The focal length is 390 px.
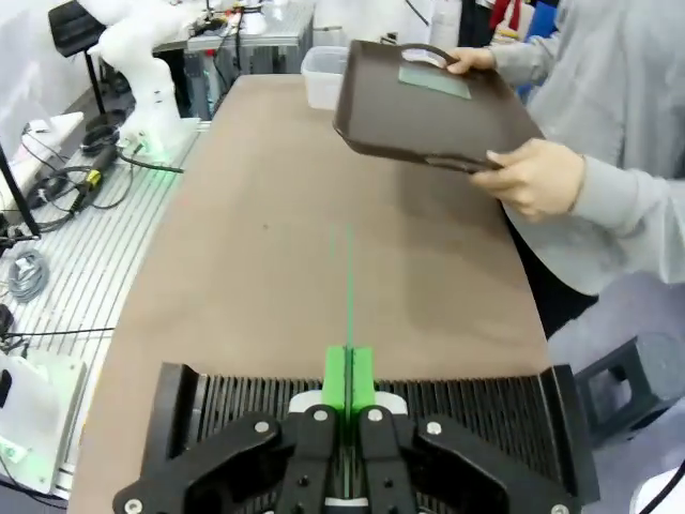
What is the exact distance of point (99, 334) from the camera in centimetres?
59.3

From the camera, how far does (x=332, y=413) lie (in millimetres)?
105

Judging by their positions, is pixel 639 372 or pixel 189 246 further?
pixel 639 372

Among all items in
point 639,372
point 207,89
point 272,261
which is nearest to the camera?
point 272,261

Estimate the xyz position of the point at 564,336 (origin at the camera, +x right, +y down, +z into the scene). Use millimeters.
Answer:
(982, 298, 1482)

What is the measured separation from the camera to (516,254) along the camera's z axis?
58.1 cm

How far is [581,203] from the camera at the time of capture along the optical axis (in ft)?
1.144

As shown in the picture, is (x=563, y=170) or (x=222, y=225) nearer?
(x=563, y=170)

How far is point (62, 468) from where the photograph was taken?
430 mm

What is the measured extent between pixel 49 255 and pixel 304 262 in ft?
2.121

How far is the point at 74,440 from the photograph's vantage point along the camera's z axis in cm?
46.6

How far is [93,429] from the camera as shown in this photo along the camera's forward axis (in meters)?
0.364

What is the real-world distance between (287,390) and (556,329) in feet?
1.922

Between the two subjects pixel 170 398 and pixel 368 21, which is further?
pixel 368 21

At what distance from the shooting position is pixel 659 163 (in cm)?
36.3

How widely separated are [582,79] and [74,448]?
3.113 feet

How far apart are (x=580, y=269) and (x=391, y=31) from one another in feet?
10.319

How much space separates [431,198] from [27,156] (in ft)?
3.911

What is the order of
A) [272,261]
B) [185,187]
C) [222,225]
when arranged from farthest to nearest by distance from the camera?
1. [185,187]
2. [222,225]
3. [272,261]

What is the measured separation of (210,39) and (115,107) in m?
1.573

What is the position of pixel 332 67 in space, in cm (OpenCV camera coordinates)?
(-2.7, -53.4, 92.4)

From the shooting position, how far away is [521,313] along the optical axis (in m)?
0.506

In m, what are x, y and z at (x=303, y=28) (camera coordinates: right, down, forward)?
(-0.213, -1.318, 1.809)
